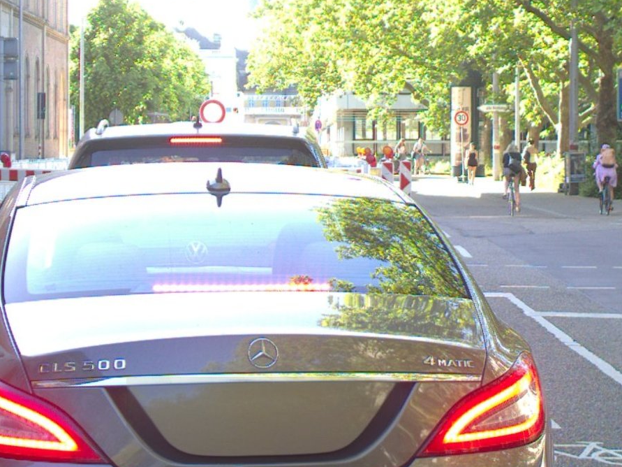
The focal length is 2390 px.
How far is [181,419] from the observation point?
619cm

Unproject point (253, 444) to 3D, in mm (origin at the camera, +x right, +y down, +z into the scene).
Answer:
(-149, 538, 6178)

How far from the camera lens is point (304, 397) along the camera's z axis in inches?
244

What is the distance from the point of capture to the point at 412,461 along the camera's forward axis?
6.23 meters

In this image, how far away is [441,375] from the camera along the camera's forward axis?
6.26 m

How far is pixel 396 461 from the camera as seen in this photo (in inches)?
248

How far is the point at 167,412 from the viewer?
616cm

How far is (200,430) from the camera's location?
6186mm

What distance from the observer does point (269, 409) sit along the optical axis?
6.18 m

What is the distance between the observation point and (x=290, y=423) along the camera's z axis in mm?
6191

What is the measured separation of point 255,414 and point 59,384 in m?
0.51

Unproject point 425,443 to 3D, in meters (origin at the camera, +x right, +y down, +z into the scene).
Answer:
(0.30, 0.54, 6.22)

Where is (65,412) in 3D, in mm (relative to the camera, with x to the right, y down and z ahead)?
(-636, 459, 6217)
